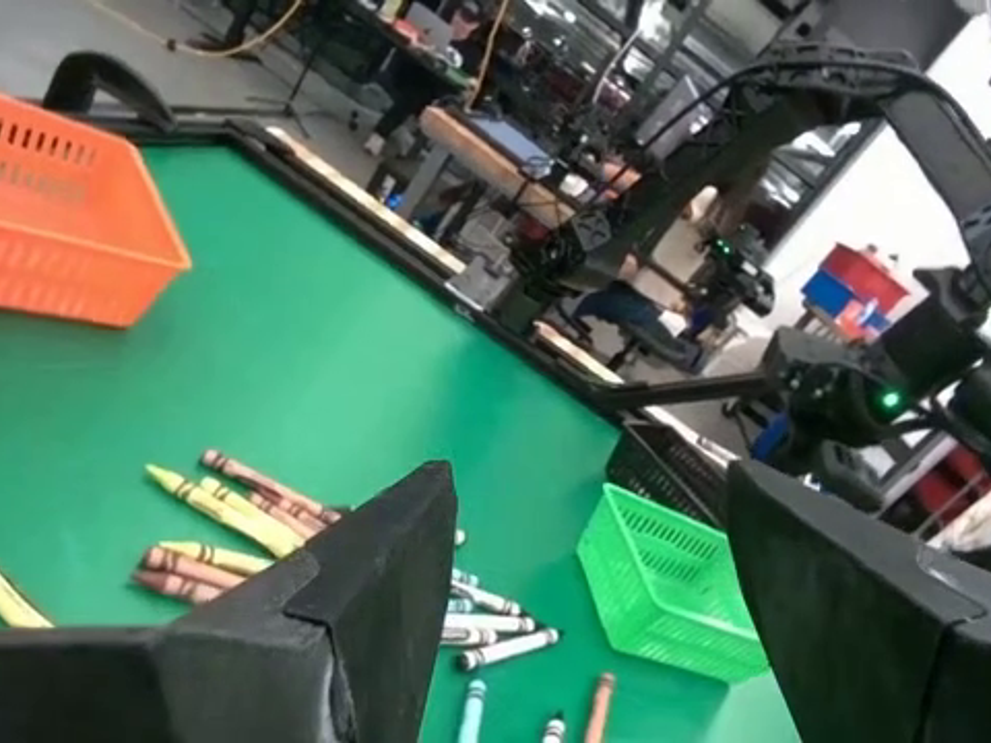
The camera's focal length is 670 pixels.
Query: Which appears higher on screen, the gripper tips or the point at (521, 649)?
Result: the gripper tips
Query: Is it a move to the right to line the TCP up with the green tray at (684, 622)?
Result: yes
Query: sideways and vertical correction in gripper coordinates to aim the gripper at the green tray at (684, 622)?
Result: right by 0.080 m, down by 0.213 m
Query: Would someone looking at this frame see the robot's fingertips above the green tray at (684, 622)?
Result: yes
